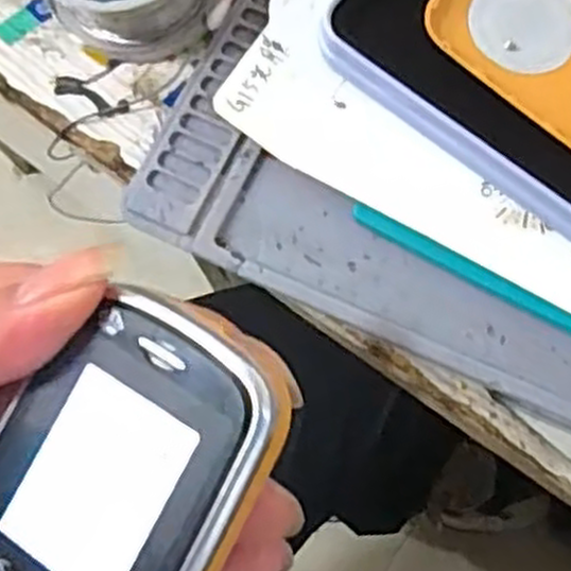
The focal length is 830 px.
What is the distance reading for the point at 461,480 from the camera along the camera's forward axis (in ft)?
2.416

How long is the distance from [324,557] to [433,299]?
720 millimetres

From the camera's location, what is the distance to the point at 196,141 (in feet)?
0.824

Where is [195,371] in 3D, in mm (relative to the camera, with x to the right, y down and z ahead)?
(-16, 16, 162)

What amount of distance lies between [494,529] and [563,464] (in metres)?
0.678

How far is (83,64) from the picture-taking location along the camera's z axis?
0.264 metres

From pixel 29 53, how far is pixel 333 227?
11.0cm

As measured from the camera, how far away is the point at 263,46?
0.245 m

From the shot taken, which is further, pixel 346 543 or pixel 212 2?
pixel 346 543

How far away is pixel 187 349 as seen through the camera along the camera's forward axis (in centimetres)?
16.3

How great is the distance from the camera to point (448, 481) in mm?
740

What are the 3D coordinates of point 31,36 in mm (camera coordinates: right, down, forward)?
(-77, -78, 268)

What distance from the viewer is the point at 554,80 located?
8.94 inches

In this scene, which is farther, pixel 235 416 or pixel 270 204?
pixel 270 204

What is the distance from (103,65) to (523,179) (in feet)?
0.439

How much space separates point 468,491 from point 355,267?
567 millimetres

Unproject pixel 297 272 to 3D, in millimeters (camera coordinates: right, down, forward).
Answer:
(4, -4, 239)

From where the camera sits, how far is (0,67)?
0.867 feet

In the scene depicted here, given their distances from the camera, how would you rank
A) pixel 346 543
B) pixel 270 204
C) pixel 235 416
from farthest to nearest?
pixel 346 543 → pixel 270 204 → pixel 235 416

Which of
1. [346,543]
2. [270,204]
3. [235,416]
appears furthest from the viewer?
[346,543]

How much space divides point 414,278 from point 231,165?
0.062m

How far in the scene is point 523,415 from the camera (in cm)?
22.4
